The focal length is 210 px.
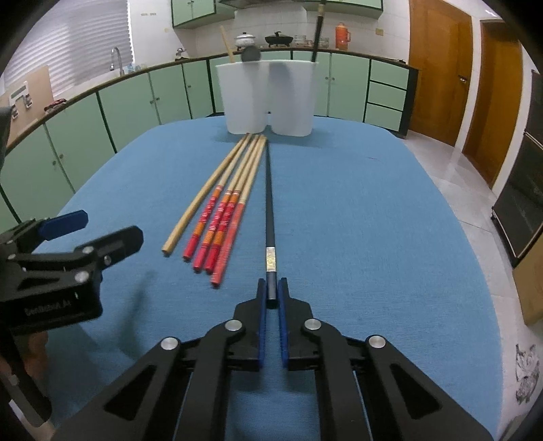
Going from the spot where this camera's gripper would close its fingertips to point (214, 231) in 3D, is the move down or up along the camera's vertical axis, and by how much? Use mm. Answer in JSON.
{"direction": "up", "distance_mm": 37}

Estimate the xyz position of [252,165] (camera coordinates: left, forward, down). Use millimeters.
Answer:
(22, 232, -76)

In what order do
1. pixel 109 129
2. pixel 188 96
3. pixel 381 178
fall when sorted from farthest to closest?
1. pixel 188 96
2. pixel 109 129
3. pixel 381 178

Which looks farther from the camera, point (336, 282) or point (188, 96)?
point (188, 96)

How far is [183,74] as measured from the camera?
143.9 cm

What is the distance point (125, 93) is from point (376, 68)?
2070 mm

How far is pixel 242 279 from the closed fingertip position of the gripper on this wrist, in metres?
0.022

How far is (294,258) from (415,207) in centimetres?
14.6

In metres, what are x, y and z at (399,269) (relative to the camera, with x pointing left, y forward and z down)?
(-0.095, 0.132, 0.028)

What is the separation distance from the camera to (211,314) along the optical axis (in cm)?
11.8

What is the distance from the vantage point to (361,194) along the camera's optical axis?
195 millimetres

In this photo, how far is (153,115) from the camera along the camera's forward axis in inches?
52.08

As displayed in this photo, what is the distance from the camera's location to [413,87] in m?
1.221

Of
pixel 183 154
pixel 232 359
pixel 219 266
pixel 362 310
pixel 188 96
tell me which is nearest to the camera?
pixel 232 359

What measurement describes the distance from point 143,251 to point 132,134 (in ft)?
5.261

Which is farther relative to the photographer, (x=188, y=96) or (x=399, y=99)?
(x=188, y=96)

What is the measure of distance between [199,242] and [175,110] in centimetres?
195.1

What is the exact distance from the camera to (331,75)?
1.481 m

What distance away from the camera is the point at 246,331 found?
2.90 inches

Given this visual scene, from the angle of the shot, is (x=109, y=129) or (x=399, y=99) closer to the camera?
(x=109, y=129)

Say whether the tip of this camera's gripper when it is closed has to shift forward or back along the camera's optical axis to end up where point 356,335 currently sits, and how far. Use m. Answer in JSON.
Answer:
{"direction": "back", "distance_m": 0.025}

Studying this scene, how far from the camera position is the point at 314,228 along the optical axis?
0.165 m

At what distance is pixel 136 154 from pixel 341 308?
400mm

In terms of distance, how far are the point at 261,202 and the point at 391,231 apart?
120 millimetres

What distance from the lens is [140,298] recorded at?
0.406ft

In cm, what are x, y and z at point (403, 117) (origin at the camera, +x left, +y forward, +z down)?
(-126.9, 149.5, -109.4)

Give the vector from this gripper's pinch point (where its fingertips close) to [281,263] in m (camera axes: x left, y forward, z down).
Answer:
(-0.006, 0.014, -0.015)
